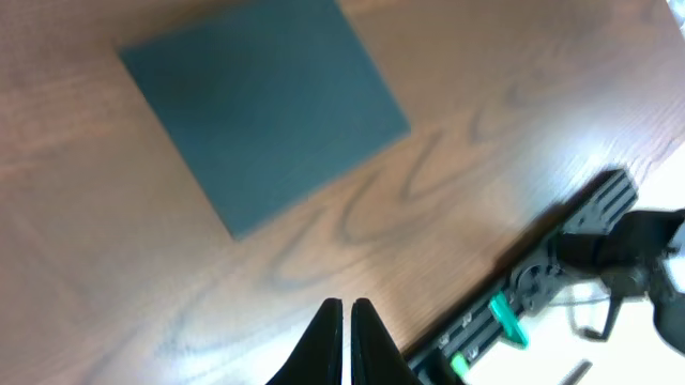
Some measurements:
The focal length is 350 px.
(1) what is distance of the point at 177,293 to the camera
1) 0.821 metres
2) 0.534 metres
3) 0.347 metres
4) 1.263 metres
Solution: 3) 0.347 metres
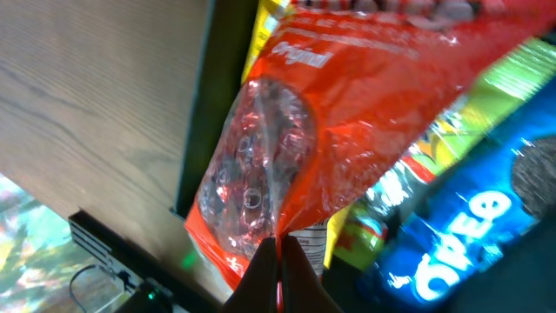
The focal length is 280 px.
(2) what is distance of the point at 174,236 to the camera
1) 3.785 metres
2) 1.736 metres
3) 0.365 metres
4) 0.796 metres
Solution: 3) 0.365 metres
